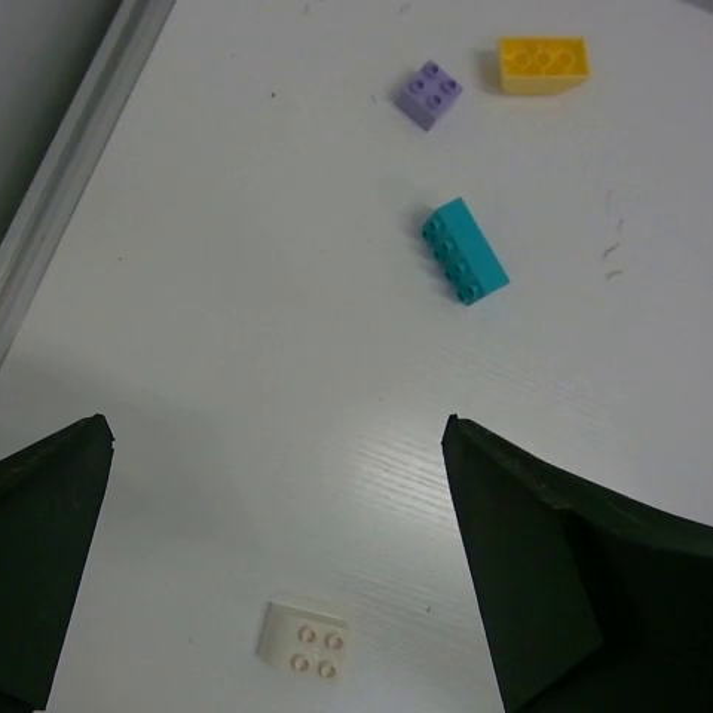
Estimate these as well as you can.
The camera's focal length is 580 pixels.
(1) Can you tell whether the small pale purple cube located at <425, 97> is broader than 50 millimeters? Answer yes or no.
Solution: no
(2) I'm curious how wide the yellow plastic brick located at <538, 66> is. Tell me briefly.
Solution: Around 38 millimeters, I'd say.
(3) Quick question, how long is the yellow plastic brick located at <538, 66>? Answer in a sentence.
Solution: I'd say 63 millimeters.
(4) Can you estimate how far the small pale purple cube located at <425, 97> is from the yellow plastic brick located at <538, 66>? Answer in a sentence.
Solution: They're about 86 millimeters apart.
